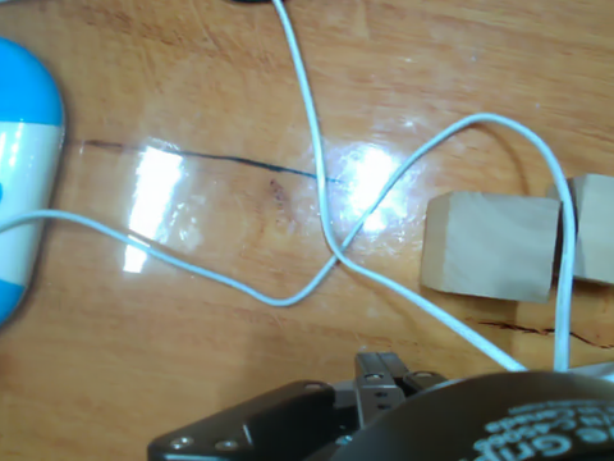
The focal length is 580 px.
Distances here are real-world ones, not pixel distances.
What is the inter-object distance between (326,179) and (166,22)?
130 millimetres

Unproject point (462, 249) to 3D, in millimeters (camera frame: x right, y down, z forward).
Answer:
(72, 9, 272)

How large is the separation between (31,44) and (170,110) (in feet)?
0.304

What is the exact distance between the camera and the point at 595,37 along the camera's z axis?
1.075ft

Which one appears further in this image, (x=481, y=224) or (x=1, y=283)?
(x=1, y=283)

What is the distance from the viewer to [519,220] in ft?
0.894

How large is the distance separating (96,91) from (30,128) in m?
0.045

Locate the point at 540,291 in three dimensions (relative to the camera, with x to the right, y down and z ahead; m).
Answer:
(0.107, 0.028, 0.271)

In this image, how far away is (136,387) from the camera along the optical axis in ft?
1.059

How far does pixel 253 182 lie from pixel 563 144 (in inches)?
6.75

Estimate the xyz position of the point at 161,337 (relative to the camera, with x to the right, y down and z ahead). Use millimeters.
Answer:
(-82, 61, 324)

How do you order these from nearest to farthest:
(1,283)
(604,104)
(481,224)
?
(481,224) → (1,283) → (604,104)

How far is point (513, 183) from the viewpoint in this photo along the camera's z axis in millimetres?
324

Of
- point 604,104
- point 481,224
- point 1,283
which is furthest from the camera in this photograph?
point 604,104

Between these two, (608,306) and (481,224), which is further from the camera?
(608,306)

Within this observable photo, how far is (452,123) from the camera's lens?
0.327 meters

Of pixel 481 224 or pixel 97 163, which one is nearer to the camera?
pixel 481 224

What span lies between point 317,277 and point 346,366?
5.2 centimetres

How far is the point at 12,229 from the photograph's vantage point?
0.304 m

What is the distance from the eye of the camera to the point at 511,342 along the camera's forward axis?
320mm

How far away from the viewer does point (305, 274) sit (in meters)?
0.324

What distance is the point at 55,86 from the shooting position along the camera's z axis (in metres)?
0.319
